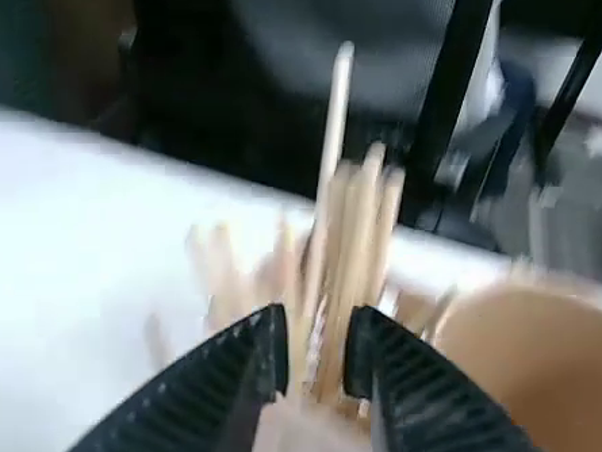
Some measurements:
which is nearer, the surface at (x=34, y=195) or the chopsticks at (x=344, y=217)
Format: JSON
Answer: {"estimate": "chopsticks at (x=344, y=217)"}
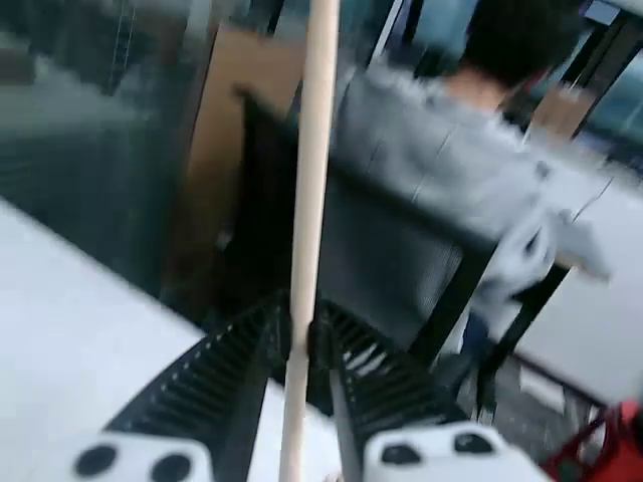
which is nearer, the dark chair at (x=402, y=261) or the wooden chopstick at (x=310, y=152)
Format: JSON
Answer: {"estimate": "wooden chopstick"}
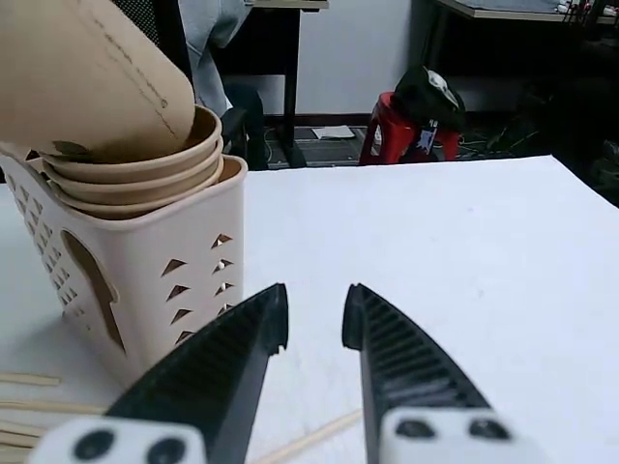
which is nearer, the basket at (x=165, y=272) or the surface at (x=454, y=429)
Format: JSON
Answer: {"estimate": "surface at (x=454, y=429)"}
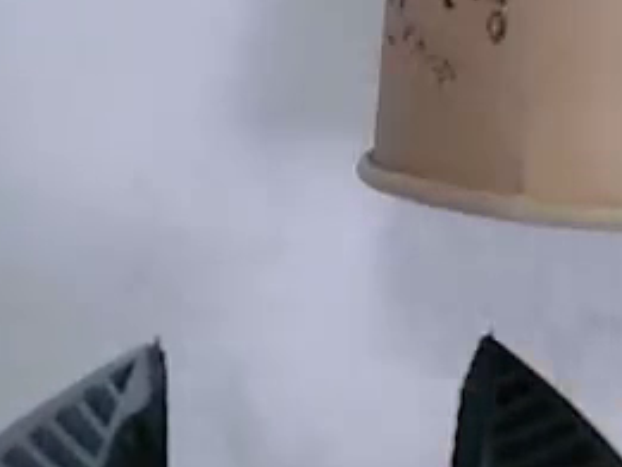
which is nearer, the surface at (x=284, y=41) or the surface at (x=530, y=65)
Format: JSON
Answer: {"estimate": "surface at (x=530, y=65)"}
